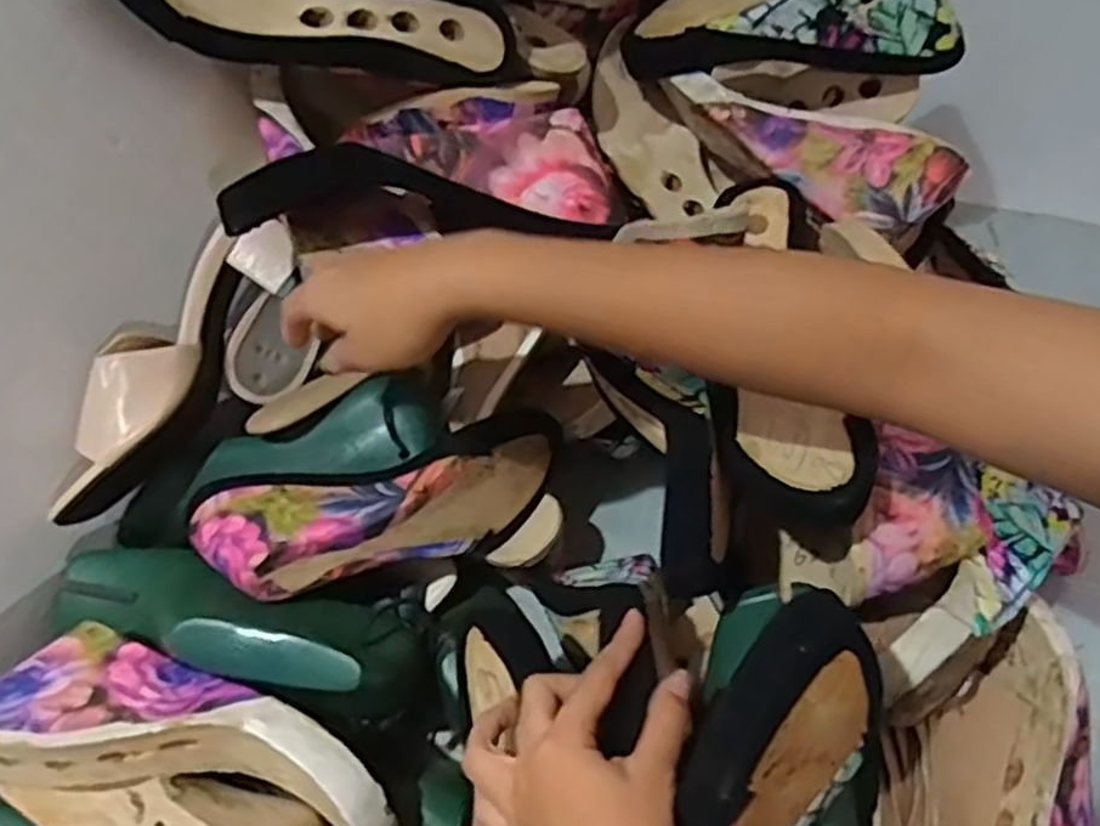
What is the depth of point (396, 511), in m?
0.50
